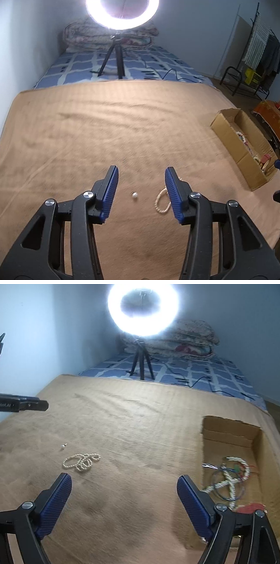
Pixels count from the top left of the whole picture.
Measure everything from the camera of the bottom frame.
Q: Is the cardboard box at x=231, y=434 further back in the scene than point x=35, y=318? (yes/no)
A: No
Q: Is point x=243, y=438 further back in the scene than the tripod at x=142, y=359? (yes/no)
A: No
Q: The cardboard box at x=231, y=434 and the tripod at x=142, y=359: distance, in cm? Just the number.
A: 44.8
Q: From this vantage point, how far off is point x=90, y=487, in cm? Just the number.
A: 24.7
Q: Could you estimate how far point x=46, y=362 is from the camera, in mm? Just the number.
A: 578
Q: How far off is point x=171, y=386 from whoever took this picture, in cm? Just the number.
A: 57.1
